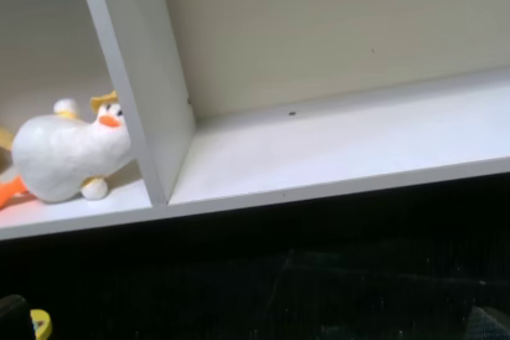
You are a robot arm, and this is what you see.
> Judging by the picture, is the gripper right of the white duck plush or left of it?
Right.
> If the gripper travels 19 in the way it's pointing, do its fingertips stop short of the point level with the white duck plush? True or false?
False.
